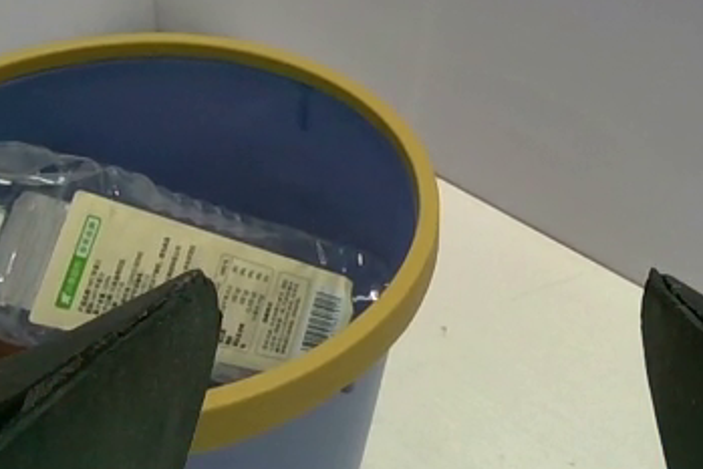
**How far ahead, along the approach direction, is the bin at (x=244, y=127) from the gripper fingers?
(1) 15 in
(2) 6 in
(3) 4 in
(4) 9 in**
(4) 9 in

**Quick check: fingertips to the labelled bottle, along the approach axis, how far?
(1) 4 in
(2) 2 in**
(1) 4 in

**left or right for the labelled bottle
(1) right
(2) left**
(2) left

